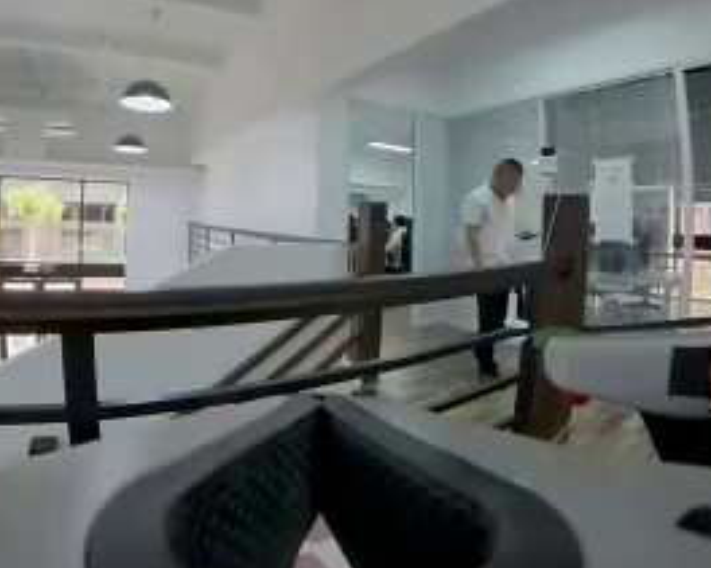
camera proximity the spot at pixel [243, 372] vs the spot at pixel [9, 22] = the spot at pixel [243, 372]
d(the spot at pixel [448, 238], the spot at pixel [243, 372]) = 3.0 m
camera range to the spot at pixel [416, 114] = 4.2 m
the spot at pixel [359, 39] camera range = 2.5 m
